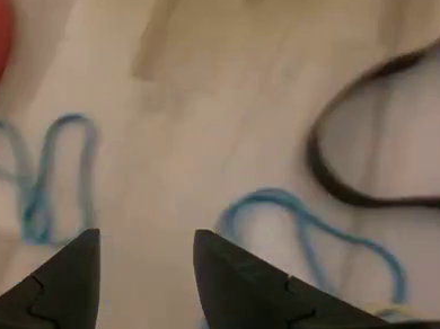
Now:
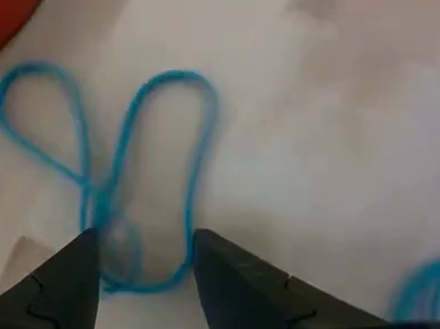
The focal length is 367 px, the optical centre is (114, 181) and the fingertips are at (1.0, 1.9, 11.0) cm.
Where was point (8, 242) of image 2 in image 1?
out of view
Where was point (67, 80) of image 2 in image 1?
[9, 128]
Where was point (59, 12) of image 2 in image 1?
[5, 93]
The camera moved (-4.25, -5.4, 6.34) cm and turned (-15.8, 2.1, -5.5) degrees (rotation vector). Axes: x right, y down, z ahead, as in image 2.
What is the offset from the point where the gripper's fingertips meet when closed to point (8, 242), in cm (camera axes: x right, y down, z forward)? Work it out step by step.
Same point in image 1: out of view, so can't triangulate
Depth: about 11.8 cm
Right of the camera = (x - centre x) * depth / focal length = (8 - 114) * 11.8 / 367 = -3.4 cm
Down from the camera = (y - centre y) * depth / focal length = (242 - 181) * 11.8 / 367 = 2.0 cm
Offset = (right, down, depth) - fingertips = (-3.4, 2.0, 11.8) - (1.0, 1.9, 11.0) = (-4.4, 0.1, 0.8) cm
Between the fingers? maybe
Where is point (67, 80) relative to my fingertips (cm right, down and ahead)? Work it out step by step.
Same point in image 1: (9, 128)
Lens distortion: small
Without the rotation = (9, 128) rotated by (15.8, -2.1, 5.5) degrees = (-4, 4)
Disparity in y = 4 - 80 = -76 px
Pixels from centre = 4 - 181 = -177 px
Depth = (focal length * move down - pixels from centre * move ahead) / disparity = (367 * (-5.4) - (-177) * 6.34) / (-76) = (-1981.8 - (-1122.18)) / (-76) = -859.62 / (-76) = 11.3 cm
Right of the camera = (x - centre x) * depth / focal length = (67 - 114) * 11.3 / 367 = -1.4 cm
Down from the camera = (y - centre y) * depth / focal length = (80 - 181) * 11.3 / 367 = -3.1 cm
Offset = (right, down, depth) - fingertips = (-1.4, -3.1, 11.3) - (1.0, 1.9, 11.0) = (-2.4, -5.0, 0.3) cm
Between the fingers? no
